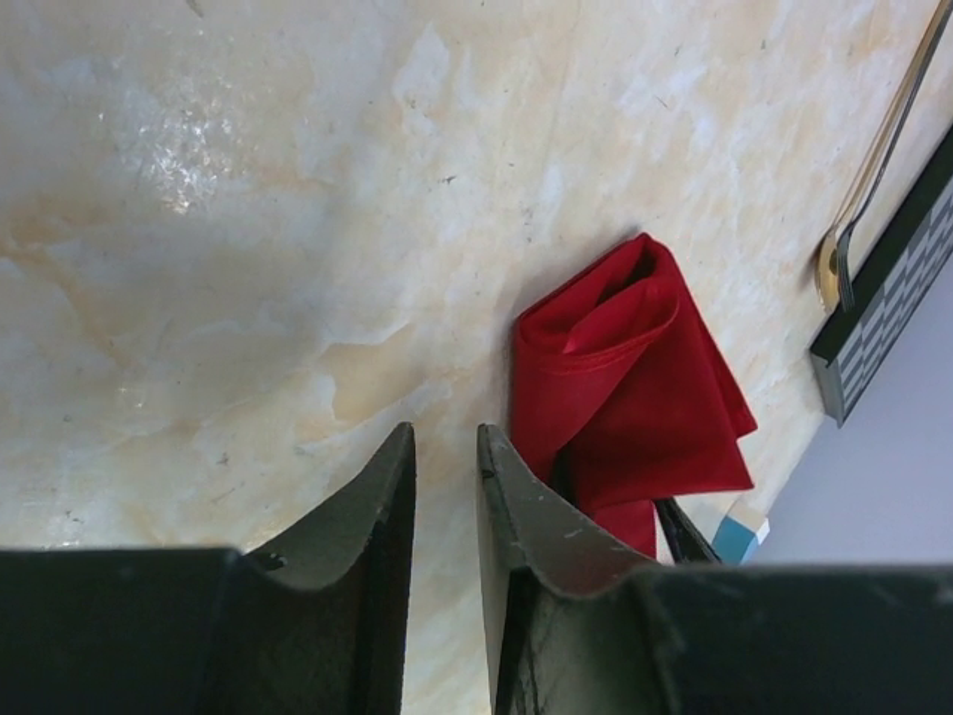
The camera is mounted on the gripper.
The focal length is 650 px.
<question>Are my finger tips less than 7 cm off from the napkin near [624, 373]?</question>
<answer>no</answer>
